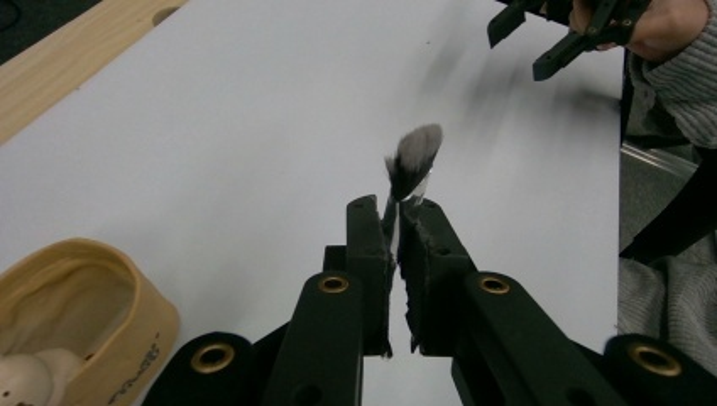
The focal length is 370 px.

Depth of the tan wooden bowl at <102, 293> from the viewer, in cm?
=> 22.2 cm
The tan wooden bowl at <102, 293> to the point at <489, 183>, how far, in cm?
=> 31.2 cm
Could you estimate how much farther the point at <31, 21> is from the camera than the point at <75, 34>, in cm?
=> 92.1 cm
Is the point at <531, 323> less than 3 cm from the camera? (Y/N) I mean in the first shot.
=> N
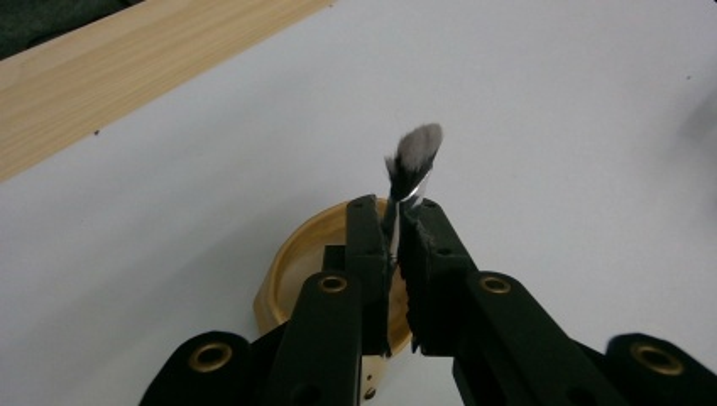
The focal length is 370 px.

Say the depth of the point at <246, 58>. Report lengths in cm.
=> 26.8 cm
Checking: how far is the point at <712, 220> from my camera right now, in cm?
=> 30.6 cm
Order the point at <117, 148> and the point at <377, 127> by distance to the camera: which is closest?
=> the point at <117, 148>
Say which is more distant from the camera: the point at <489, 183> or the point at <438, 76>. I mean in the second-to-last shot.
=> the point at <438, 76>
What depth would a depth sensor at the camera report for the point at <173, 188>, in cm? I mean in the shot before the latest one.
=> 29.0 cm
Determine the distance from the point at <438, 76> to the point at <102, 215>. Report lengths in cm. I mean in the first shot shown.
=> 34.6 cm
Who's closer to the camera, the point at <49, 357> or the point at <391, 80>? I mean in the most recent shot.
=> the point at <49, 357>
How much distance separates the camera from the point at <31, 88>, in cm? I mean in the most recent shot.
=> 25.2 cm
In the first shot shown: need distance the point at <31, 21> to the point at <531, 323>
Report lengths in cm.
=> 185.3 cm
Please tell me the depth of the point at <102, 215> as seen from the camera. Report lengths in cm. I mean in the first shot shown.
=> 27.1 cm
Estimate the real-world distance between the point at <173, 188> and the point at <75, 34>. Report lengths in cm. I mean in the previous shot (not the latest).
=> 24.6 cm
